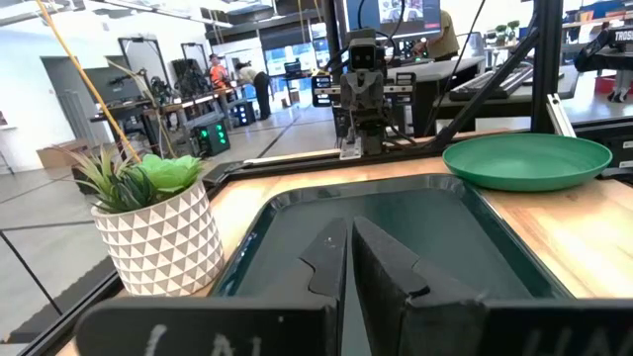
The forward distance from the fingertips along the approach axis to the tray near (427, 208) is 37 cm.
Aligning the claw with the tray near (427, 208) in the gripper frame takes 16 cm right and 16 cm down.
